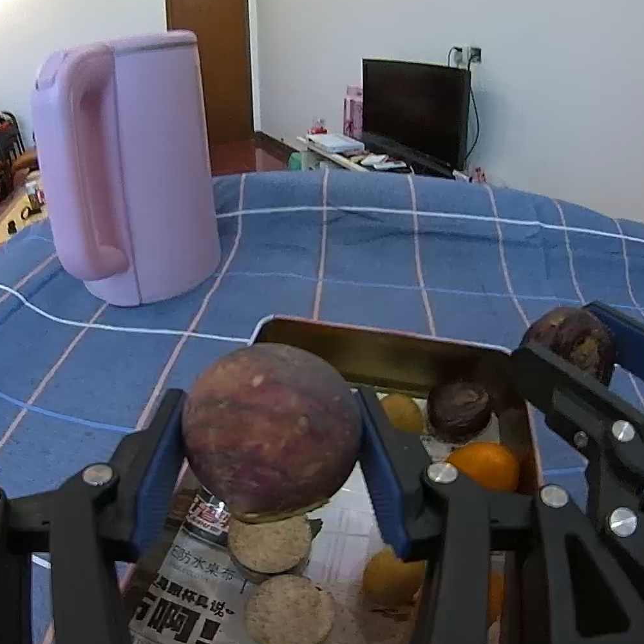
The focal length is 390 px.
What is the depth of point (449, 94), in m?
1.343
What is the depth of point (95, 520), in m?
0.061
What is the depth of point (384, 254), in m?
0.356
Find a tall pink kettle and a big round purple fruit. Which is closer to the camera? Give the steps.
Tall pink kettle: at (118, 109), depth ≈ 23.3 cm
Big round purple fruit: at (272, 426), depth ≈ 8.5 cm
Comparison: 8.5 < 23.3
Answer: big round purple fruit
